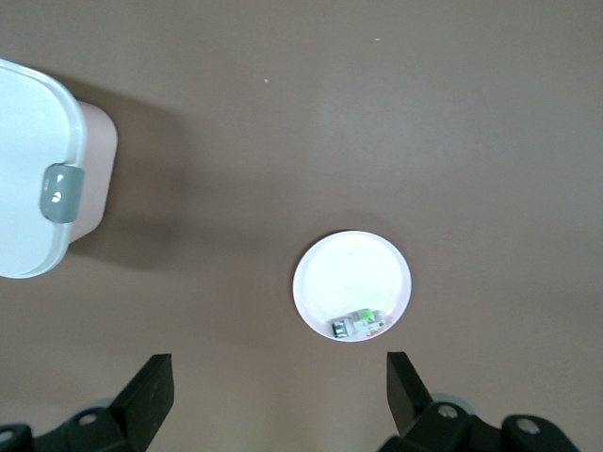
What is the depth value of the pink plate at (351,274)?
about 584 millimeters
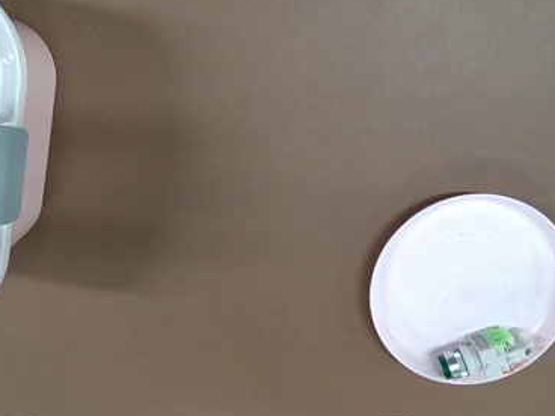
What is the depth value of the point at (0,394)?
about 577 millimeters
